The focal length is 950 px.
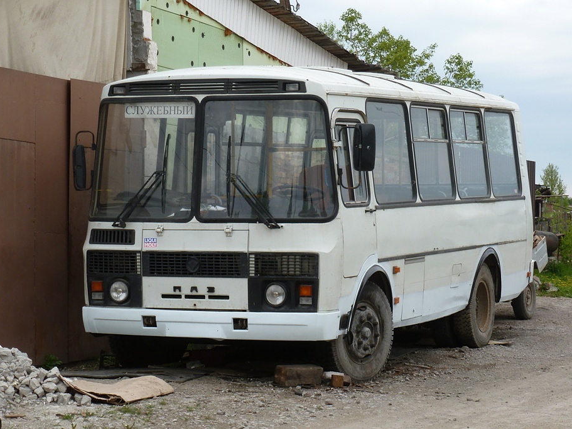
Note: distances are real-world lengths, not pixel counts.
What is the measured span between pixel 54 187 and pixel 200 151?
2.37 meters

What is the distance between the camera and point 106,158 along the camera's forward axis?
860 cm

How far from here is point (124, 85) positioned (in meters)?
8.61

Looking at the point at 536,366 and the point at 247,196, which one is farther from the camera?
the point at 536,366

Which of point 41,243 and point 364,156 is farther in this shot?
point 41,243

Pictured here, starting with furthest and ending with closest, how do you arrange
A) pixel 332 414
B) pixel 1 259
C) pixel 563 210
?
pixel 563 210 → pixel 1 259 → pixel 332 414

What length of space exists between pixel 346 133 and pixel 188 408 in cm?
285

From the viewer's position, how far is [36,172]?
966 cm

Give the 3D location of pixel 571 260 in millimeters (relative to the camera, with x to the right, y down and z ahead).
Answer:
(7953, 1293, 26368)

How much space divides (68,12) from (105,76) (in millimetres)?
902

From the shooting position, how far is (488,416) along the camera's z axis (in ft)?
24.1

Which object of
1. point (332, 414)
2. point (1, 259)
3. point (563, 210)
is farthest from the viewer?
point (563, 210)

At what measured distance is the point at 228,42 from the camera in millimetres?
14352

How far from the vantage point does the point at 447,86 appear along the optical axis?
1176cm

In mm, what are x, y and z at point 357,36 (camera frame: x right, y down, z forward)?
(3973, -9864, 52685)

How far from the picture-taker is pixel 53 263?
32.4 feet

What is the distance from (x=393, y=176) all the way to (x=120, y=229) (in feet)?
9.19

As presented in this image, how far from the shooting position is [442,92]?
10828 mm

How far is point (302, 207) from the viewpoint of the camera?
8.03 metres

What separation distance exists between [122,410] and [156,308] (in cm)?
134

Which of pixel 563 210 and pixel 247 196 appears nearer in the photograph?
pixel 247 196

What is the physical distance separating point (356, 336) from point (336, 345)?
1.38ft

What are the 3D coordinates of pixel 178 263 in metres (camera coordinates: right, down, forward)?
(-0.93, 0.42, 8.20)
